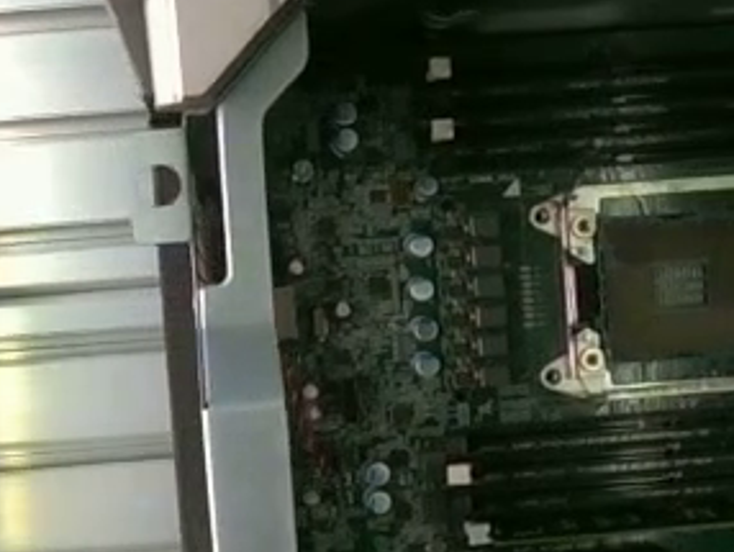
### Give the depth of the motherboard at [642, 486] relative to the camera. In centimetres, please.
approximately 36.3 centimetres

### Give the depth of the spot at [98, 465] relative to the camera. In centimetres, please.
approximately 35.9 centimetres

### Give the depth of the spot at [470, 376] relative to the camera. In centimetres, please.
approximately 35.9 centimetres

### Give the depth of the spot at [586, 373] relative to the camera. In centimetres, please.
approximately 36.1 centimetres

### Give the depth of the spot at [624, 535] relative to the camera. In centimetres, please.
approximately 36.3 centimetres

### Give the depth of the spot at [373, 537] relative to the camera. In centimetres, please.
approximately 35.2 centimetres

